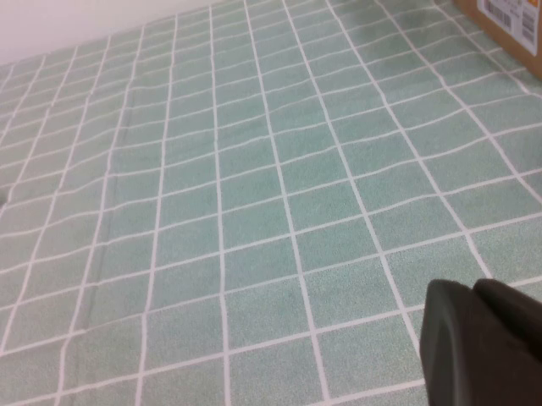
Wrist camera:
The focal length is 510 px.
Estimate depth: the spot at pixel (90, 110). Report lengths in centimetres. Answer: 55.8 cm
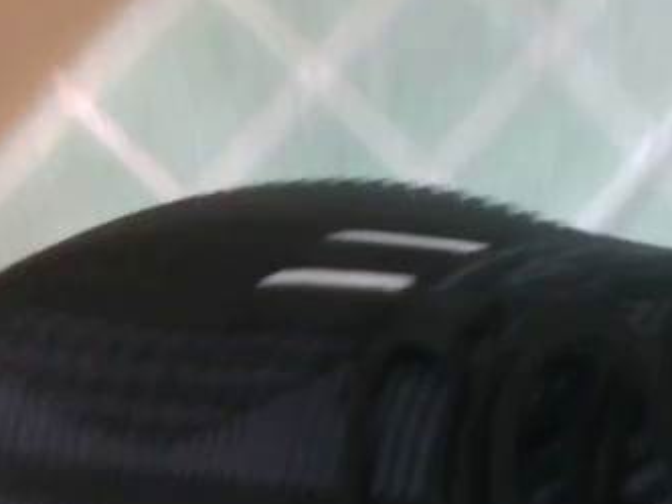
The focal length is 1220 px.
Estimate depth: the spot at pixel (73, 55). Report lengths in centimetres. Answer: 31.7 cm
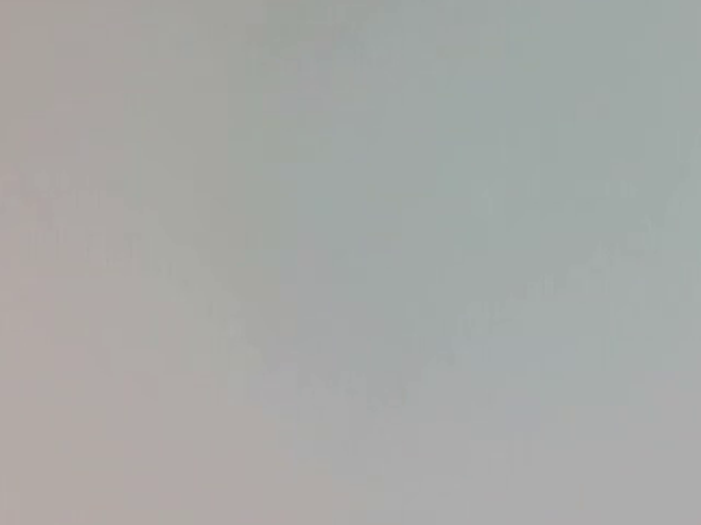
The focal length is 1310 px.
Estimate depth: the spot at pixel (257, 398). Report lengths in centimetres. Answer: 38.5 cm
